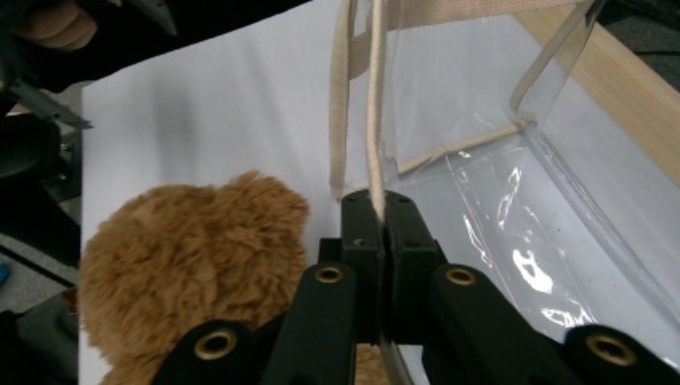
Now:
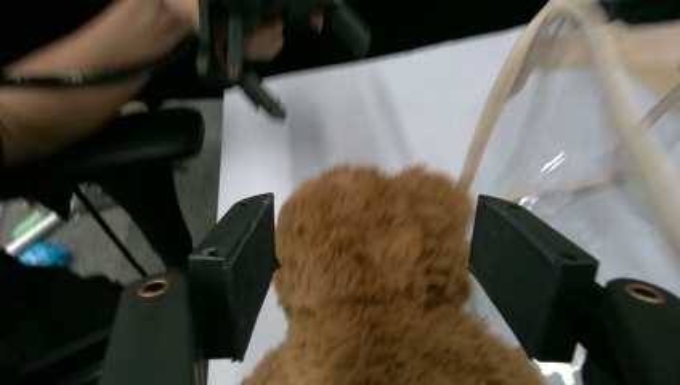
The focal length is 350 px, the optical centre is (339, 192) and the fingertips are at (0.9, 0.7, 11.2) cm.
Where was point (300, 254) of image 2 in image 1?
[91, 311]
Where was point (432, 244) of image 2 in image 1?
[238, 275]
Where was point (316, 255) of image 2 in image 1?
[104, 313]
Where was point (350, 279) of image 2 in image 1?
[140, 334]
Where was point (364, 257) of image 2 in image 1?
[153, 308]
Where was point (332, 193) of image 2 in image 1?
[123, 236]
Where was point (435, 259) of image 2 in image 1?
[243, 290]
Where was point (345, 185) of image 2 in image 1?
[142, 221]
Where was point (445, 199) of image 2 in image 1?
[263, 216]
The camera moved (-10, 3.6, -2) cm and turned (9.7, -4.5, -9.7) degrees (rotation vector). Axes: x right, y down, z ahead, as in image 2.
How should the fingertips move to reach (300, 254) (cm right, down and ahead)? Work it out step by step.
In image 1: (91, 311)
Lens distortion: small
With the camera's turn undone = (91, 311) rotated by (-9.7, 4.5, 9.7) degrees = (95, 330)
Shift in x = 95 - 300 = -205 px
Pixels from centre = 95 - 339 = -244 px
Depth = (focal length * move right - pixels from centre * move ahead) / shift = (350 * (-10) - (-244) * (-2)) / (-205) = (-3500 - 488) / (-205) = -3988 / (-205) = 19.5 cm
Right of the camera = (x - centre x) * depth / focal length = (300 - 339) * 19.5 / 350 = -2.2 cm
Down from the camera = (y - centre y) * depth / focal length = (254 - 192) * 19.5 / 350 = 3.5 cm
From the fingertips = (right, down, depth) - fingertips = (-2.2, 3.5, 19.5) - (0.9, 0.7, 11.2) = (-3.1, 2.8, 8.3) cm
Between the fingers? no
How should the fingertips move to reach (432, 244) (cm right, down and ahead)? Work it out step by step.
In image 1: (238, 275)
Lens distortion: small
With the camera's turn undone = (238, 275) rotated by (-9.7, 4.5, 9.7) degrees = (245, 321)
Shift in x = 245 - 432 = -187 px
Pixels from centre = 245 - 339 = -94 px
Depth = (focal length * move right - pixels from centre * move ahead) / shift = (350 * (-10) - (-94) * (-2)) / (-187) = (-3500 - 188) / (-187) = -3688 / (-187) = 19.7 cm
Right of the camera = (x - centre x) * depth / focal length = (432 - 339) * 19.7 / 350 = 5.2 cm
Down from the camera = (y - centre y) * depth / focal length = (244 - 192) * 19.7 / 350 = 2.9 cm
From the fingertips = (right, down, depth) - fingertips = (5.2, 2.9, 19.7) - (0.9, 0.7, 11.2) = (4.3, 2.2, 8.5) cm
Between the fingers? no
